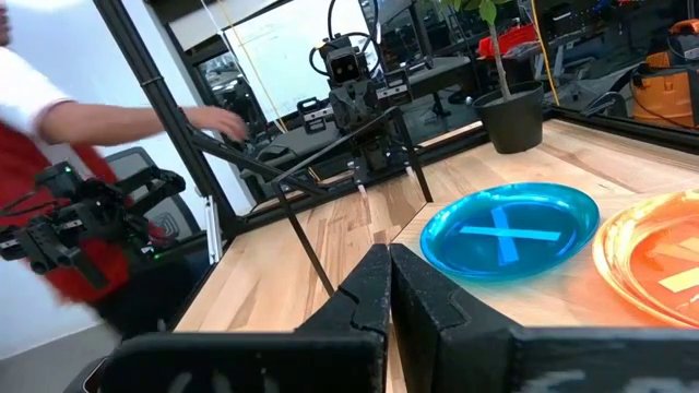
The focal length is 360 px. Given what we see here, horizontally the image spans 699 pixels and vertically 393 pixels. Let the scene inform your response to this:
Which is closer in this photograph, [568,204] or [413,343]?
[413,343]

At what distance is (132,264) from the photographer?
32.78 inches

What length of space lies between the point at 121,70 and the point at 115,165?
1576 mm

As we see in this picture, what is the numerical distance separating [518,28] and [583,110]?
229.9 cm

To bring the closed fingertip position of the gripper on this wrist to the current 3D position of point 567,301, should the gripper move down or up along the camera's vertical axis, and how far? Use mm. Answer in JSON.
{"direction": "down", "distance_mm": 58}

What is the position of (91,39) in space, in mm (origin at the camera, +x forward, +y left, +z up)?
(2817, 2144, 1255)

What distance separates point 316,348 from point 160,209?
7.431 ft

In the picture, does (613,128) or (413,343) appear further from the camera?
(613,128)

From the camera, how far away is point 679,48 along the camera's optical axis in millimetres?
2011

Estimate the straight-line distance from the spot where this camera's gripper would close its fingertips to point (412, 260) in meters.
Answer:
0.020

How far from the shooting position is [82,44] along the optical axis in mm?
2771

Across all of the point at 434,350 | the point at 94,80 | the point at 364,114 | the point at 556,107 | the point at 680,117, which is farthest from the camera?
the point at 94,80

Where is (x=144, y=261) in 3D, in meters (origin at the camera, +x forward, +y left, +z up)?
(0.839, 0.508, -0.156)

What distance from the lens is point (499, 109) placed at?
1.990 feet

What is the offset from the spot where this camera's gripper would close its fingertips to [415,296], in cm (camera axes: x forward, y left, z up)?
(-3.6, -0.1, -0.2)

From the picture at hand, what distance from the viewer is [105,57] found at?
287.4cm

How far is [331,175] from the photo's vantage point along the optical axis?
0.987m

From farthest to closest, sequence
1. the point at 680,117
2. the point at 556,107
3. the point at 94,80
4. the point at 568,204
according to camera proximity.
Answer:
the point at 94,80
the point at 680,117
the point at 556,107
the point at 568,204

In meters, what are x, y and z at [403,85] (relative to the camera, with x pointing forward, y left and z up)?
(0.580, -0.075, 0.180)

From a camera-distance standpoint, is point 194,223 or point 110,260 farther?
point 194,223

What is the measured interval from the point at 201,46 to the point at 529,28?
2981 mm

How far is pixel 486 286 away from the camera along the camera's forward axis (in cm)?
29.2

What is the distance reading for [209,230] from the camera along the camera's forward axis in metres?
0.759

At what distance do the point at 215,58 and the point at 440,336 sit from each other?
3995 mm

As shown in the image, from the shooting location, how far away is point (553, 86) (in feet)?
10.573

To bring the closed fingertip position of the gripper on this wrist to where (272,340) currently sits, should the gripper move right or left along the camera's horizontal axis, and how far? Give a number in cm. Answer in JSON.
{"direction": "left", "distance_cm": 1.9}

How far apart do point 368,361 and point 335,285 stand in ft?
1.459
